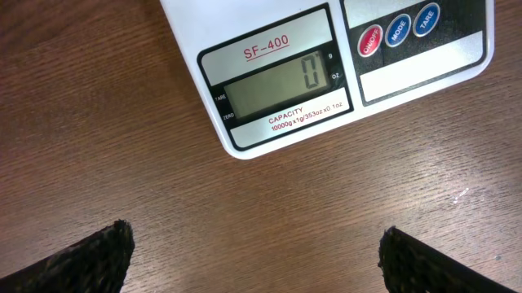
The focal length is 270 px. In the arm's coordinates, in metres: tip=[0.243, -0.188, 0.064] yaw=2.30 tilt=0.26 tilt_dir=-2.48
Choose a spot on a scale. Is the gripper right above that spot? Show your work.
Scale: at (303, 65)
Spot straight below the gripper: (257, 176)
Error right in the picture ≈ 0.022 m
Error up in the picture ≈ 0.067 m
Picture right, in the arm's axes = (cos(yaw), sin(yaw)) = (cos(2.30), sin(2.30)) = (-0.666, 0.746)
Picture up, in the arm's axes = (-sin(yaw), cos(yaw)) = (-0.746, -0.666)
Move = error right × picture right + error up × picture up = 0.022 × (-0.666, 0.746) + 0.067 × (-0.746, -0.666) = (-0.065, -0.028) m
Goal = tip + move = (0.243, -0.188) + (-0.065, -0.028) = (0.178, -0.216) m
Length of the move = √((-0.065)² + (-0.028)²) = 0.071 m
Lined up (within 0.02 m)? 0.071 ≥ 0.02, so no
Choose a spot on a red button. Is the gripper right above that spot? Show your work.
Red button: at (370, 40)
Spot straight below the gripper: (257, 176)
Error right in the picture ≈ 0.056 m
Error up in the picture ≈ 0.080 m
Picture right, in the arm's axes = (cos(yaw), sin(yaw)) = (cos(2.30), sin(2.30)) = (-0.666, 0.746)
Picture up, in the arm's axes = (-sin(yaw), cos(yaw)) = (-0.746, -0.666)
Move = error right × picture right + error up × picture up = 0.056 × (-0.666, 0.746) + 0.080 × (-0.746, -0.666) = (-0.097, -0.012) m
Goal = tip + move = (0.243, -0.188) + (-0.097, -0.012) = (0.146, -0.200) m
Length of the move = √((-0.097)² + (-0.012)²) = 0.098 m
Lined up (within 0.02 m)? 0.098 ≥ 0.02, so no
